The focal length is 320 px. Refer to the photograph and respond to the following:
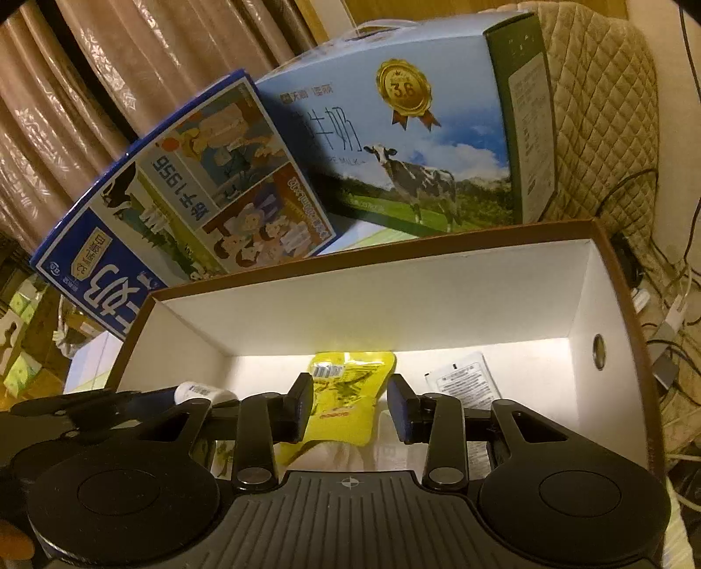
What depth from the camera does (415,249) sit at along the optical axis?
16.9 cm

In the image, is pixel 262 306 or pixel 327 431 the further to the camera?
pixel 262 306

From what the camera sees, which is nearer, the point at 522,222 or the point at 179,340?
the point at 522,222

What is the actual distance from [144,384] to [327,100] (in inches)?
11.81

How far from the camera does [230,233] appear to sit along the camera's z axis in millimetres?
314

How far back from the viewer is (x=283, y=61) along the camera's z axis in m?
0.860

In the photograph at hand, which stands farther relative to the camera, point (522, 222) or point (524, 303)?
point (522, 222)

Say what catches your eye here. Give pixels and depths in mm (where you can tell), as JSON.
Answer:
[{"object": "box wall", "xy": [386, 307], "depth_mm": 214}, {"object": "white sachet", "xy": [465, 377], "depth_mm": 229}, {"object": "bottle", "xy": [200, 391]}, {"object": "quilted chair", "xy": [600, 123], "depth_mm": 332}]

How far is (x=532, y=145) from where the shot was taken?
202mm

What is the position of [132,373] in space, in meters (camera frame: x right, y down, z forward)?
(-0.188, 0.060, 0.235)

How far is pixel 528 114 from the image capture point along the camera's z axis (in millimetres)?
181

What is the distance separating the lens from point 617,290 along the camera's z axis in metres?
0.111

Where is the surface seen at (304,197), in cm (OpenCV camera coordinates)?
(-4.8, -11.3, 33.5)

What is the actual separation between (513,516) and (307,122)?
0.343 m

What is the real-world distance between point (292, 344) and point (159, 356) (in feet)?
0.418

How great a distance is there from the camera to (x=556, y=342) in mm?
211

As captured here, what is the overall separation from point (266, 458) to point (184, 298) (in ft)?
0.749

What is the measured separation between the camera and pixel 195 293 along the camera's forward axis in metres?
0.245
